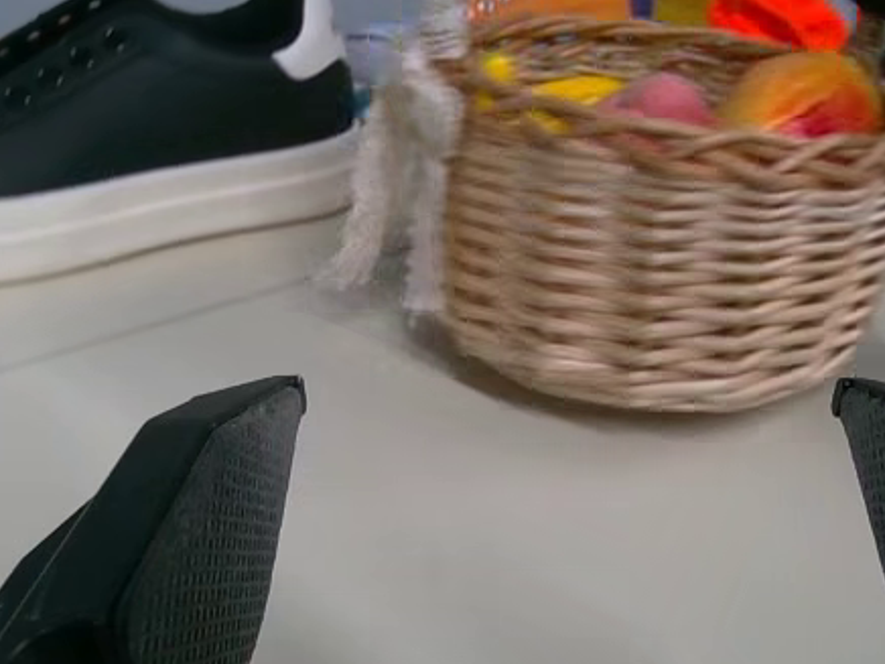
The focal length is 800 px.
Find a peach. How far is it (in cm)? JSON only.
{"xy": [808, 92], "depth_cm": 28.3}
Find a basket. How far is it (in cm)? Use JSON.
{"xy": [636, 264], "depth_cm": 25.3}
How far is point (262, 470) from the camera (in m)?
0.090
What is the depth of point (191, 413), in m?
0.081
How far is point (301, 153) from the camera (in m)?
0.405
